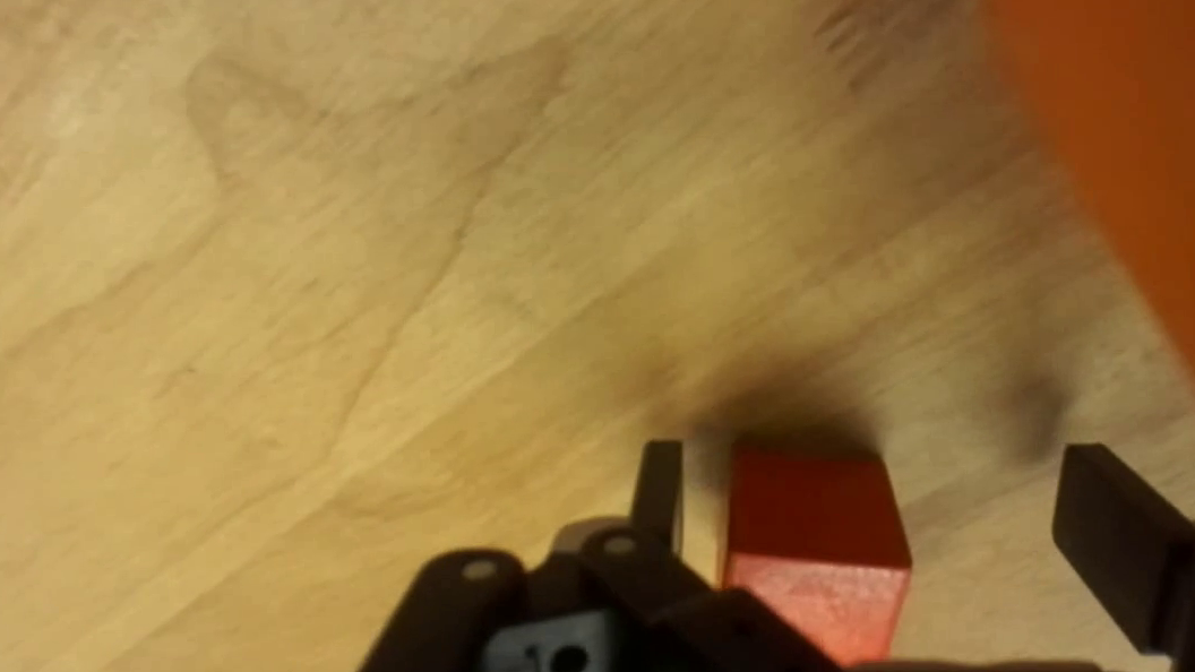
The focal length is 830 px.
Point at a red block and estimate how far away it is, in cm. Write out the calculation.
Pixel: (820, 544)
Endpoints: (725, 543), (911, 559)
Size in the image = √((911 − 725)² + (559 − 543)²) = 187 px
True size ≈ 3.3 cm
Depth = focal length × true size / size in the image = 830 × 3.3 / 187 = 14.6 cm
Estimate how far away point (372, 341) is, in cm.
16.2
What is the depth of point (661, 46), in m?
0.13
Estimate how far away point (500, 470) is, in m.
0.18
